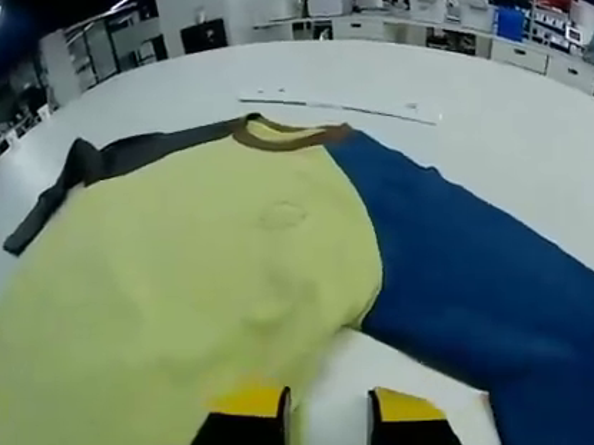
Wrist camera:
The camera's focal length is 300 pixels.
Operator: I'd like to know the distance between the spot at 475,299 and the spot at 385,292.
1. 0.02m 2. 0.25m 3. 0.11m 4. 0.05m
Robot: 4
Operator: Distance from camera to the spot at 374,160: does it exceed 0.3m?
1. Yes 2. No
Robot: 2
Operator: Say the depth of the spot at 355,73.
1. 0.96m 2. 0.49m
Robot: 2
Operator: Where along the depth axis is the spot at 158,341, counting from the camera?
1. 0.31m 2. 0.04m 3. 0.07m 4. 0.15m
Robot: 4
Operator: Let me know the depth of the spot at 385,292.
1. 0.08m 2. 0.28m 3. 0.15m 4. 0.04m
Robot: 3
